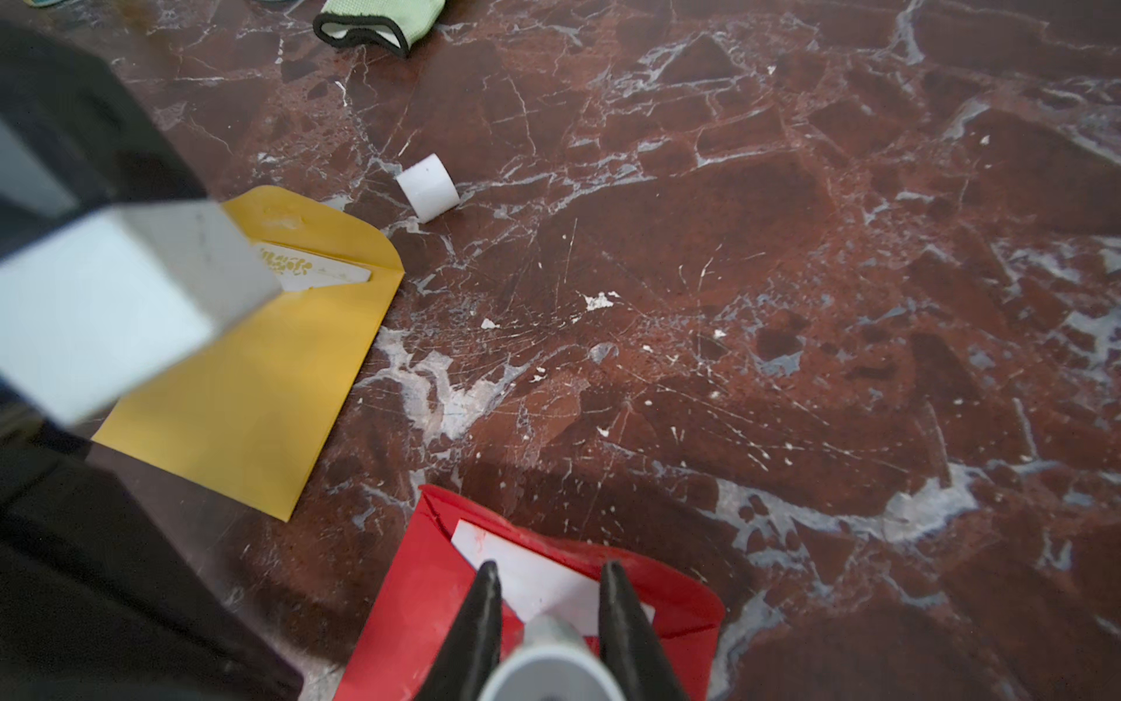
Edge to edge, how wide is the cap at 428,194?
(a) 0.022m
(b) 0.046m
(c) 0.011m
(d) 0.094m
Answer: a
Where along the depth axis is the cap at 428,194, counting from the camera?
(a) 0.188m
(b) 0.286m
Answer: a
